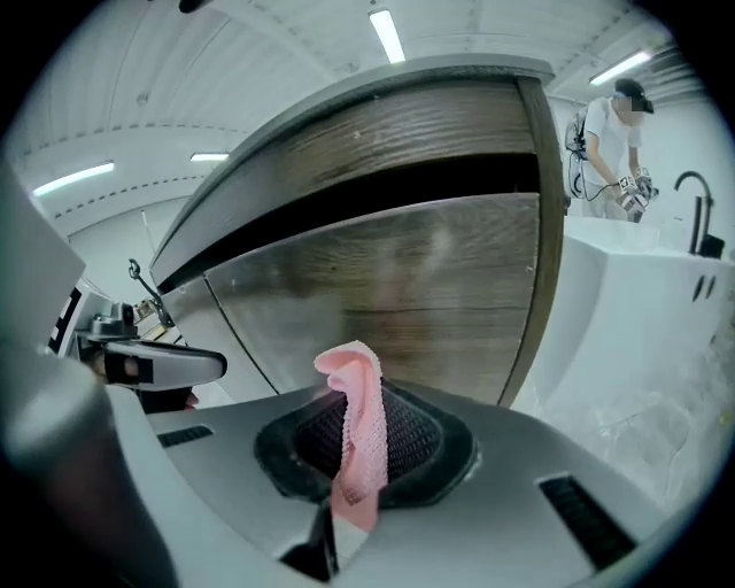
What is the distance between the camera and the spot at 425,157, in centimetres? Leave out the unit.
8.3
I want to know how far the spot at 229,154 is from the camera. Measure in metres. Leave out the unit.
0.105
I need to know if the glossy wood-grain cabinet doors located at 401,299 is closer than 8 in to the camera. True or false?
True
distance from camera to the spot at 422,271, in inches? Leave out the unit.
4.6
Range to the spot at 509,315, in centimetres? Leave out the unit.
11.1
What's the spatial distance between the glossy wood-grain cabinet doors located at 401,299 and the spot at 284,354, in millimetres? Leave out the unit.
181
